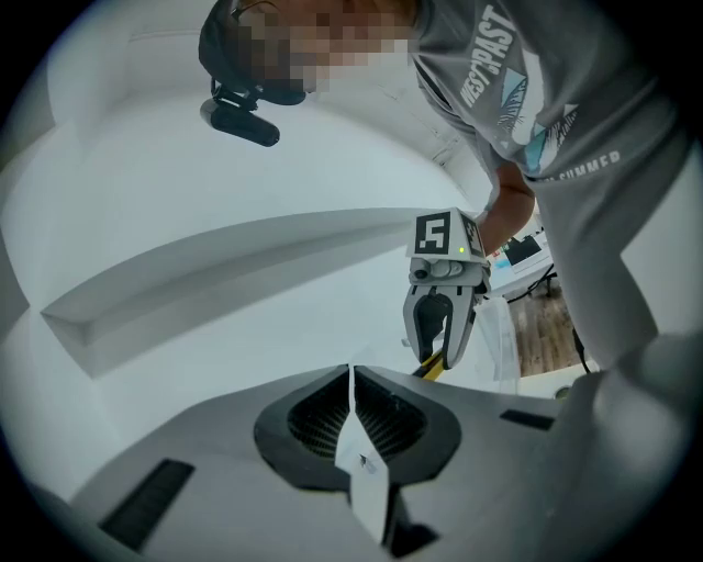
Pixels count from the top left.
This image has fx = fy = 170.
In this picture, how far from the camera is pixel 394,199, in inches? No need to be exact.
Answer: Approximately 30 inches.
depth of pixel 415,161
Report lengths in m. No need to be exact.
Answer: Depth: 1.73 metres.
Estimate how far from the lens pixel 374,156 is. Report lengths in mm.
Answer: About 966 millimetres from the camera.
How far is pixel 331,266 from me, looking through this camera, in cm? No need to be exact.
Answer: Looks like 59 centimetres.
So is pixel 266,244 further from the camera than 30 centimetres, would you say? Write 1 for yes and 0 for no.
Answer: 1
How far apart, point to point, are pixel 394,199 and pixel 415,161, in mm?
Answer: Looks like 1565 millimetres.
